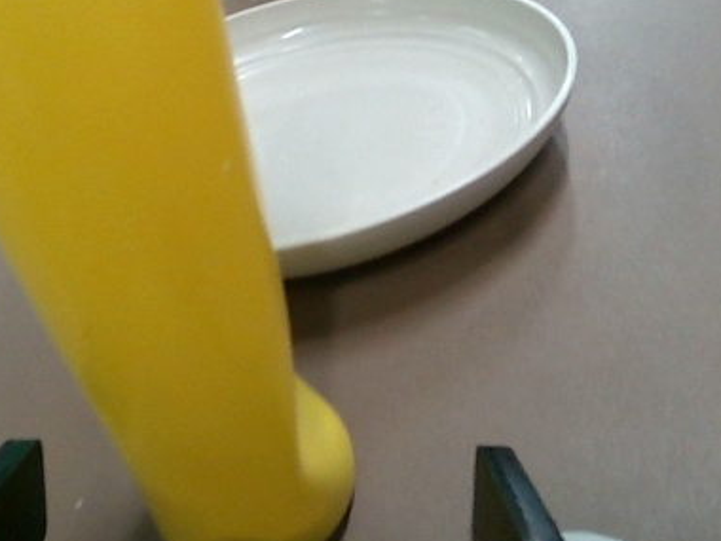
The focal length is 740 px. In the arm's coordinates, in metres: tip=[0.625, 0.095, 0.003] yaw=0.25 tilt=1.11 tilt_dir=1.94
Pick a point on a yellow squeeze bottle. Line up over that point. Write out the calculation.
Yellow squeeze bottle: at (101, 171)
Going straight down, the gripper lands at: (273, 477)
Error right in the picture ≈ 0.007 m (measured parallel to the ground, though from here the point appears left of the landing spot)
Error up in the picture ≈ -0.026 m (measured parallel to the ground, though from here the point appears above the landing spot)
Picture right, in the arm's axes = (cos(yaw), sin(yaw)) = (cos(0.25), sin(0.25)) = (0.969, 0.247)
Picture up, in the arm's axes = (-sin(yaw), cos(yaw)) = (-0.247, 0.969)
Move = error right × picture right + error up × picture up = 0.007 × (0.969, 0.247) + (-0.026) × (-0.247, 0.969) = (0.013, -0.023) m
Target = tip + move = (0.625, 0.095) + (0.013, -0.023) = (0.638, 0.072) m
Length of the move = √(0.013² + (-0.023)²) = 0.026 m
Already lined up (within 0.02 m)? 0.026 ≥ 0.02, so no
